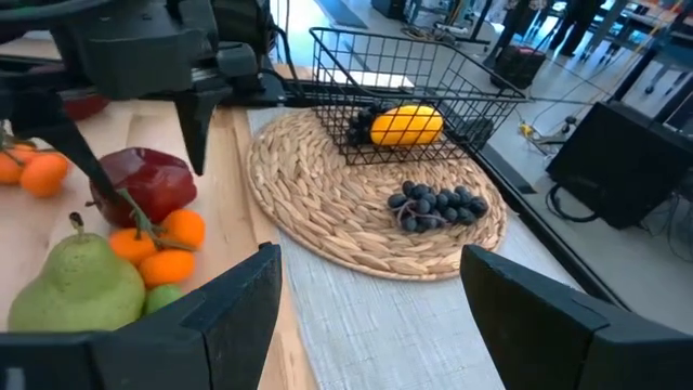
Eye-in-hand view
Robot self-check: advance 550 mm in gripper direction; still short of the basket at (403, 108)? Write 1 for yes and 0 for no. Answer: 0
Checking alignment with the pear at (82, 296): does the arm go left or right? Answer: Left.
If I wanted my jaws lined up with the basket, how far would I slide sideways? Answer: Right by 73 mm.
Please tell me if, in the camera image, the end effector must shift up or down to be aimed at the pear at (82, 296). Answer: Down.
Measured only along the gripper's pointing direction, how far away from the fingertips is the pear at (82, 296)? Answer: 90 mm.
